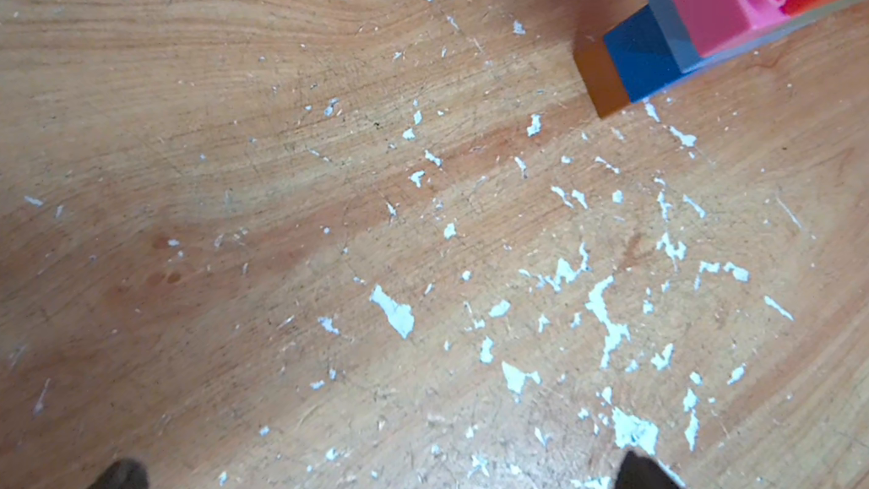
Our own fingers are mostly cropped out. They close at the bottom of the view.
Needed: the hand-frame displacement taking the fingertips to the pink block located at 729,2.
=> 0.112 m right, 0.049 m up and 0.119 m forward to get there.
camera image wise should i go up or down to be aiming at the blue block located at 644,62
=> I'd say up.
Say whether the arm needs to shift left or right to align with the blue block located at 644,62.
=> That's right.
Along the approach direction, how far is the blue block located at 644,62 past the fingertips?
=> 0.167 m.
